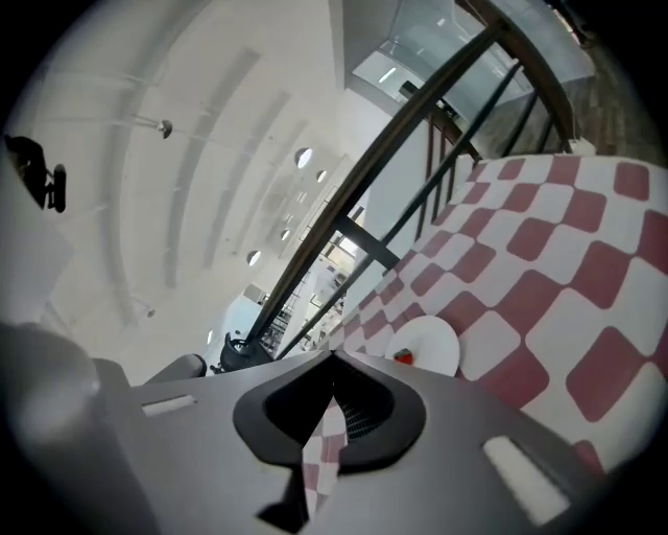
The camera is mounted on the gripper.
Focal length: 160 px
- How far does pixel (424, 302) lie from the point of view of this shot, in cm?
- about 30.8 cm
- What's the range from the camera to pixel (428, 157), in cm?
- about 151.4 cm
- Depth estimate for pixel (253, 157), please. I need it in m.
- about 3.187 m
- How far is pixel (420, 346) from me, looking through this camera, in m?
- about 0.253 m
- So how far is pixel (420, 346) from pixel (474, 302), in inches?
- about 4.8 in
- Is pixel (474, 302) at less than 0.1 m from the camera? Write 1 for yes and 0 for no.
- 0
